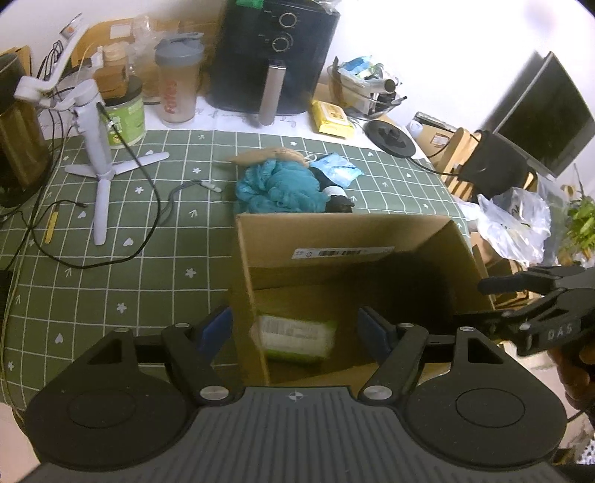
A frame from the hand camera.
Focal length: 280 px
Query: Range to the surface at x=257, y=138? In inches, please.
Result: 21.2 inches
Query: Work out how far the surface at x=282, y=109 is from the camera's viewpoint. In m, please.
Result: 0.579 metres
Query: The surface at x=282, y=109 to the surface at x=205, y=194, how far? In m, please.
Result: 0.301 metres
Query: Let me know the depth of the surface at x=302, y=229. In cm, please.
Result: 26.0 centimetres
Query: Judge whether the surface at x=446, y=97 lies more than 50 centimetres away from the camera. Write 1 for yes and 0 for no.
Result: 1
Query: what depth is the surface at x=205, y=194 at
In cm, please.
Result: 42.9 centimetres
